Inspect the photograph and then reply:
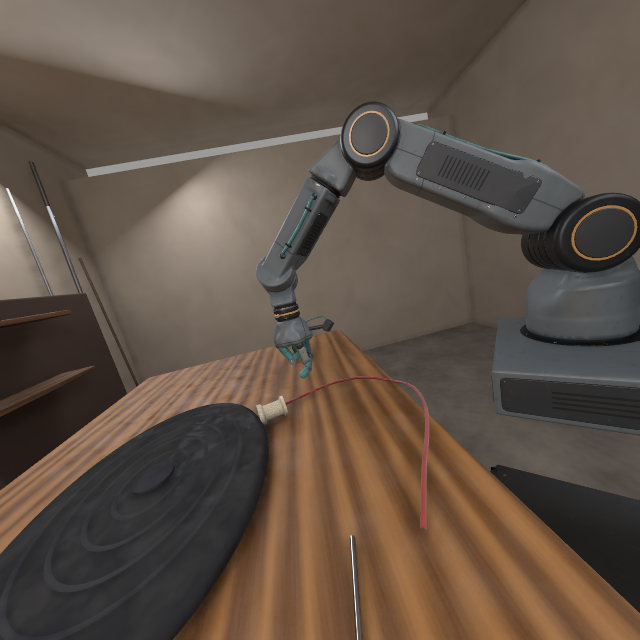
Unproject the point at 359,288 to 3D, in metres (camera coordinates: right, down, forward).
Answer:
(0.427, -0.341, 2.713)

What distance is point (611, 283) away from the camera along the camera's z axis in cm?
38.3

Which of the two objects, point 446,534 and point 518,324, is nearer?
point 446,534

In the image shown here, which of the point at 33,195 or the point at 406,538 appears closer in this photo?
the point at 406,538

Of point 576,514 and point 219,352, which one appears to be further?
point 219,352

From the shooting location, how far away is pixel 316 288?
2.646m

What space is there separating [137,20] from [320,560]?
2305mm

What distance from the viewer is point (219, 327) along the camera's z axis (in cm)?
257.1

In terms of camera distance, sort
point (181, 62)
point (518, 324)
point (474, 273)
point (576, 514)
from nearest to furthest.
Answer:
point (518, 324), point (576, 514), point (181, 62), point (474, 273)

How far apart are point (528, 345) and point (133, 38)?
234.0cm

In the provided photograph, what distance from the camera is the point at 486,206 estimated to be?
422 mm

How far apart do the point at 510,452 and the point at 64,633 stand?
1.495m

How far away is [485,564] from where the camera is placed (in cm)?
22.9

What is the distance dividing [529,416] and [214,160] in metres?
2.824

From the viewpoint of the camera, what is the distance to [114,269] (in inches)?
92.23

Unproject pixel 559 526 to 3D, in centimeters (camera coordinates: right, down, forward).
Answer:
(60.5, 52.2, 63.4)

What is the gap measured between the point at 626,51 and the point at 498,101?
32.57 inches

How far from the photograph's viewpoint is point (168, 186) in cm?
229.0

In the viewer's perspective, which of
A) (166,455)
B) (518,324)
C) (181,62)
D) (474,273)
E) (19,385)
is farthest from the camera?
(474,273)

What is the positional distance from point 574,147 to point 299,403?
2416 mm

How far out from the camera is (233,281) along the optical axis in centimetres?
251.3

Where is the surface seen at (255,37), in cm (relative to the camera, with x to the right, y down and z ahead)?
(-39.7, -174.0, 154.5)

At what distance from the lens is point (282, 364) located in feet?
2.827
